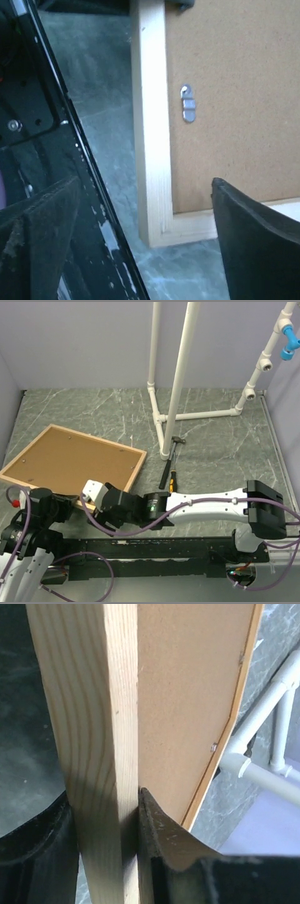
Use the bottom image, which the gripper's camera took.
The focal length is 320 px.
- Which object lies further away from the lens, the wooden moulding at (90, 688) or point (268, 720)?
= point (268, 720)
- Which object lies further away from the lens, point (74, 735) or point (12, 692)?
= point (12, 692)
- Which object lies further away from the lens, point (260, 801) or point (67, 898)?
= point (260, 801)
- Which object lies further away from the lens, point (87, 785) or point (73, 637)?
= point (87, 785)
